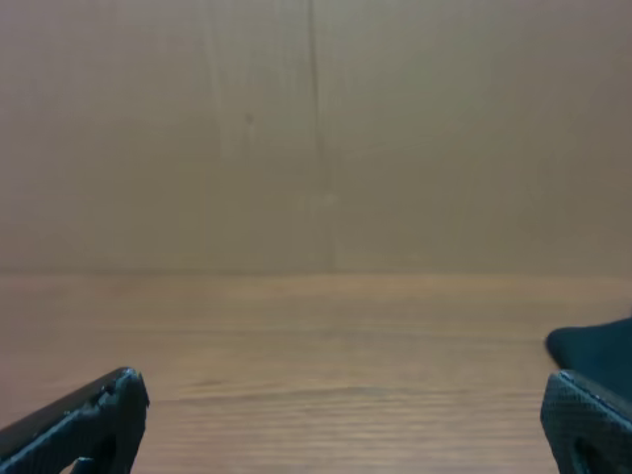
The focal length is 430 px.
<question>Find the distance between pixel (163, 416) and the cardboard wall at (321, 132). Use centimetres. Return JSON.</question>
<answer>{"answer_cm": 40.0}</answer>
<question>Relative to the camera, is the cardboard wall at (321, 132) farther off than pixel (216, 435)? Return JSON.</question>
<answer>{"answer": true}</answer>
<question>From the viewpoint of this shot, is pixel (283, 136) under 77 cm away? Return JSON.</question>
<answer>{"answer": true}</answer>
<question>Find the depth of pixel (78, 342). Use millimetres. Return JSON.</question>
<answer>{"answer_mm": 570}</answer>
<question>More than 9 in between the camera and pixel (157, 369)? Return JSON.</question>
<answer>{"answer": true}</answer>
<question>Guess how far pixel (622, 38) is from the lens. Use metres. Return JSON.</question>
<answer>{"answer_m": 0.493}</answer>
